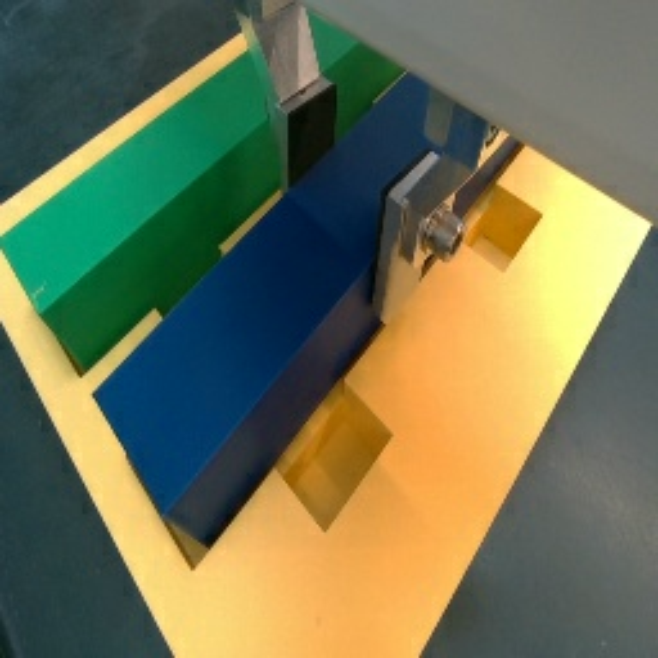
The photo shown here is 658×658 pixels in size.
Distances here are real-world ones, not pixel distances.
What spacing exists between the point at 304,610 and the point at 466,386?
76 millimetres

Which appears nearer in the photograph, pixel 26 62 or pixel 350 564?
pixel 350 564

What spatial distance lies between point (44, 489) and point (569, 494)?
23.9 centimetres

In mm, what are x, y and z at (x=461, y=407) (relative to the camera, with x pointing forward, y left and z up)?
(136, -48, -19)

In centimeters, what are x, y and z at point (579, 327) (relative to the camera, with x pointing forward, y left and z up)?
(14.6, -9.5, 0.1)

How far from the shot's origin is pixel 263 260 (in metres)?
0.122

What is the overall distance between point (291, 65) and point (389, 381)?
0.276ft

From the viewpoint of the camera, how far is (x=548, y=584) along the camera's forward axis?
6.28 inches

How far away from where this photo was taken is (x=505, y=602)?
0.158 metres

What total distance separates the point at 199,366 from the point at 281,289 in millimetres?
29

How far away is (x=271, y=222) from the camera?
0.129 metres

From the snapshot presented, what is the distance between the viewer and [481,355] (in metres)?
0.144

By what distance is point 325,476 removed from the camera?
15.5 centimetres

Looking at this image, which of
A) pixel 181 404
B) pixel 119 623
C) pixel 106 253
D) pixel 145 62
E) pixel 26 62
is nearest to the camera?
pixel 181 404

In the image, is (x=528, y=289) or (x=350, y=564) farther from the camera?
(x=528, y=289)

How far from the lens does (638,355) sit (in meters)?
0.200

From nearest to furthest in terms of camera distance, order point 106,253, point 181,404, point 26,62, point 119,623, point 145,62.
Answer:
point 181,404
point 106,253
point 119,623
point 26,62
point 145,62

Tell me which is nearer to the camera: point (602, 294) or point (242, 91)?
point (602, 294)

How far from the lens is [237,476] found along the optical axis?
0.113 meters

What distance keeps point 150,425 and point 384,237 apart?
7.2cm

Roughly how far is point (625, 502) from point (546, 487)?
32 mm

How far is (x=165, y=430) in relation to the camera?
0.099 meters

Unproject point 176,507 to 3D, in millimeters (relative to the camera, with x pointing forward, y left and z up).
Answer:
(94, 34, -31)
